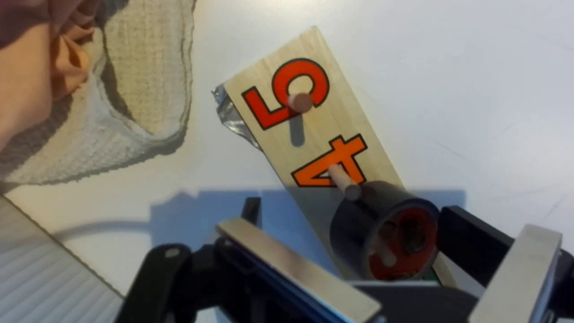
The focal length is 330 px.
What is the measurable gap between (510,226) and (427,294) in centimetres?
13.3

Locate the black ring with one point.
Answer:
(363, 221)

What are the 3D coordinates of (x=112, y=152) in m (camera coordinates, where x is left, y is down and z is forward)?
(0.087, -0.006, 0.163)

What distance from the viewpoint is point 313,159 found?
0.167 meters

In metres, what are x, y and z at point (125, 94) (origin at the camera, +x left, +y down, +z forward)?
(0.084, -0.035, 0.170)

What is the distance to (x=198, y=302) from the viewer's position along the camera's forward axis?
0.353 feet

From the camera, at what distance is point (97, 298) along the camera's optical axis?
18.5 centimetres

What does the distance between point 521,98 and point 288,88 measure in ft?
0.400

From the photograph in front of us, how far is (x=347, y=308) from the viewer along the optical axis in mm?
72

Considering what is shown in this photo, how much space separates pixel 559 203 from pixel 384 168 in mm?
105

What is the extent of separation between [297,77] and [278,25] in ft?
0.101

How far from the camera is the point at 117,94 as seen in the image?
0.554ft

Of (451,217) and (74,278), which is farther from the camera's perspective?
(74,278)

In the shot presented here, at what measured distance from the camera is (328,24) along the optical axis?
16.4 cm

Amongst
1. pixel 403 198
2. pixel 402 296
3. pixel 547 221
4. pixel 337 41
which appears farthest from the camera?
pixel 547 221

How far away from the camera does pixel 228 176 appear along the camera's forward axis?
18.4 cm

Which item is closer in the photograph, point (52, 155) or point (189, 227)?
point (52, 155)

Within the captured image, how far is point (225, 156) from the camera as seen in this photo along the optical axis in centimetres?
18.1

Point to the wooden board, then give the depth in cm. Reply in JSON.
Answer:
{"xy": [323, 125], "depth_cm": 16.2}

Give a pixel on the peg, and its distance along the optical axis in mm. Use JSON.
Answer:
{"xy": [343, 181], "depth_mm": 159}
